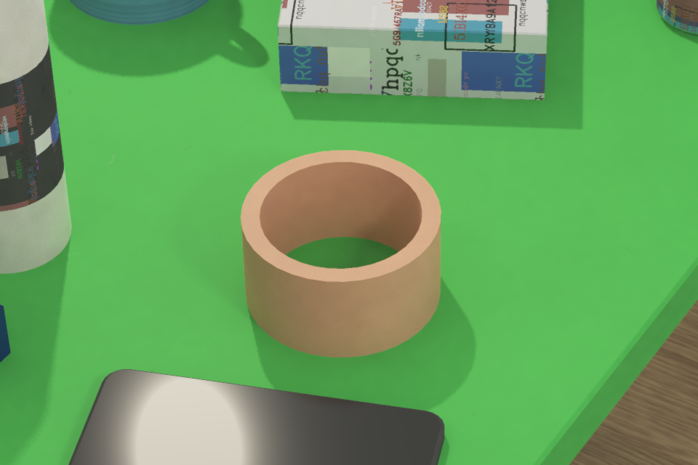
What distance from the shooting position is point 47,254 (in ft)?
3.969

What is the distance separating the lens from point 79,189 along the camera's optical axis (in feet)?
4.110

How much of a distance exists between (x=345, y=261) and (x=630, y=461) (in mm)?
1129

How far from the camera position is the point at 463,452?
111.2 centimetres

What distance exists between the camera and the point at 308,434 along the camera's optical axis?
1111 millimetres

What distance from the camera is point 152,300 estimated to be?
1.191 m

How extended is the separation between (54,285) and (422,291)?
0.595 feet

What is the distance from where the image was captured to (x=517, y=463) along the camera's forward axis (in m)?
1.107

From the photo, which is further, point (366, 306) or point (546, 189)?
point (546, 189)

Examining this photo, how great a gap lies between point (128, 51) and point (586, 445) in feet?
3.498

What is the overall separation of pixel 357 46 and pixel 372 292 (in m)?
0.194

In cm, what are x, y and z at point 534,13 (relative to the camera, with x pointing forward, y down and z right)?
(128.3, -11.3, 9.6)

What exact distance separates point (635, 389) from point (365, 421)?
1271mm

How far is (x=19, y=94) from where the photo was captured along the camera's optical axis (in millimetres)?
1141

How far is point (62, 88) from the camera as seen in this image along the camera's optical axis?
1315 millimetres

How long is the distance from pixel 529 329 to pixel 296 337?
110 millimetres

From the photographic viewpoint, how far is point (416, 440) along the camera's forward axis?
3.631ft

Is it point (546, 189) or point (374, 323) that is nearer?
point (374, 323)

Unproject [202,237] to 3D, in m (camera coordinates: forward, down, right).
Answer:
(1.224, 0.003, -0.072)

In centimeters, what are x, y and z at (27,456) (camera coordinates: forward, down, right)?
(111.5, 10.0, -14.4)
